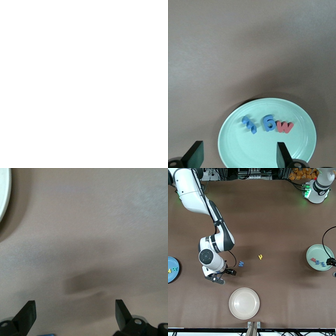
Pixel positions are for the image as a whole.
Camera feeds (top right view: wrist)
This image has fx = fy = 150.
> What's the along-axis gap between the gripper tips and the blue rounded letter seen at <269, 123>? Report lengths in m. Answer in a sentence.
The gripper's remaining advance to be level with the blue rounded letter seen at <269, 123> is 0.142 metres.
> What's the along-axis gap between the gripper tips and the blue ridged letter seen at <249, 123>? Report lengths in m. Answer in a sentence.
The gripper's remaining advance to be level with the blue ridged letter seen at <249, 123> is 0.132 metres.
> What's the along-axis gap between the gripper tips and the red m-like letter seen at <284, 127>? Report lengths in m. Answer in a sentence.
The gripper's remaining advance to be level with the red m-like letter seen at <284, 127> is 0.145 metres.
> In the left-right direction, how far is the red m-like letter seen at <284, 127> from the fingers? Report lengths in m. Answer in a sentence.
With respect to the gripper tips, the lateral displacement of the red m-like letter seen at <284, 127> is 0.082 metres right.
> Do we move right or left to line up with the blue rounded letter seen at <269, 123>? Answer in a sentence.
To reach the blue rounded letter seen at <269, 123>, the hand has to go right.
